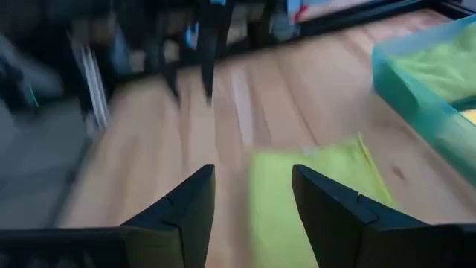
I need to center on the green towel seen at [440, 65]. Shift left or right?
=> Right
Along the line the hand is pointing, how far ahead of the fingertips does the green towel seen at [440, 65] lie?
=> 23.2cm
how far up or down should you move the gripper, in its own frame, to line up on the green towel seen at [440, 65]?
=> 2.9cm up
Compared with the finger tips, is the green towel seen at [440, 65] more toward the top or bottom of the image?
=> Top
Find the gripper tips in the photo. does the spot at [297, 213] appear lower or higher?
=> Lower
